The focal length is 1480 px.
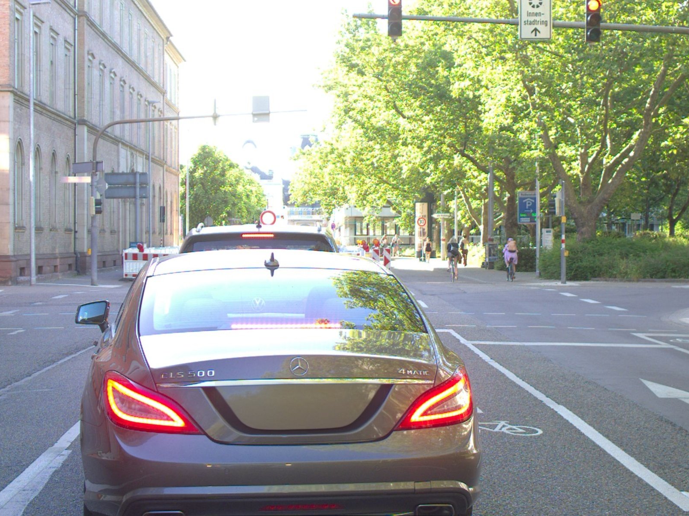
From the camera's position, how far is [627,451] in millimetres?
10671

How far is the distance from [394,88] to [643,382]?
58676 millimetres

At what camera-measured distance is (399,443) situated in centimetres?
617

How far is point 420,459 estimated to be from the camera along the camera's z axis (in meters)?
6.20

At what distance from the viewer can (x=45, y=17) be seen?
1768 inches

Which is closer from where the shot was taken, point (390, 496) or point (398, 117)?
point (390, 496)

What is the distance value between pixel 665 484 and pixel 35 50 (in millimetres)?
40522

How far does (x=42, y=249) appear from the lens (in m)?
47.9

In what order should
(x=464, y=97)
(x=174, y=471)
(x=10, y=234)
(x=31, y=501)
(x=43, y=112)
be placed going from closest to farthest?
(x=174, y=471) < (x=31, y=501) < (x=10, y=234) < (x=43, y=112) < (x=464, y=97)

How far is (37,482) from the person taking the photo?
9292mm

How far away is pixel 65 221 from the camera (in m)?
52.6

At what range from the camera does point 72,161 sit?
5359cm

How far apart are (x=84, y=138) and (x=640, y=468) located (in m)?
48.1

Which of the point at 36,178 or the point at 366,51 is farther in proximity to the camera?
the point at 366,51

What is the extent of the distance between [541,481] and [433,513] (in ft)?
10.3

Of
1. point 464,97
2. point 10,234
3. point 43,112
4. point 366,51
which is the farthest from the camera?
point 366,51

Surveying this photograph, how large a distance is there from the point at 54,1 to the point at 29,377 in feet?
117

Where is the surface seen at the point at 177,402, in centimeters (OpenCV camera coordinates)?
(-70, 60, 620)

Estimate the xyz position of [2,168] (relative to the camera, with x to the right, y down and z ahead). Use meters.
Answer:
(-10.38, -2.72, 44.67)

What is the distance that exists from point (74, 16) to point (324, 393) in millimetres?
49540

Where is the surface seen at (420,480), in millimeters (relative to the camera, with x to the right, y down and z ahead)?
(314, 919, 6130)

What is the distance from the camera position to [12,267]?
44.6 meters

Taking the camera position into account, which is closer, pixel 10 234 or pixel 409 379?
pixel 409 379
